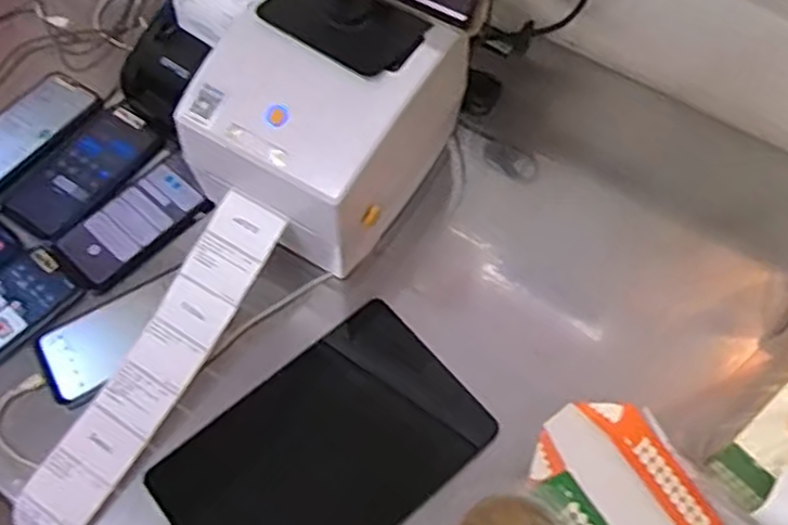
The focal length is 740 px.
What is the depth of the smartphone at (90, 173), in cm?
74.7
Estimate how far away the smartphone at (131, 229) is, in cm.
71.3
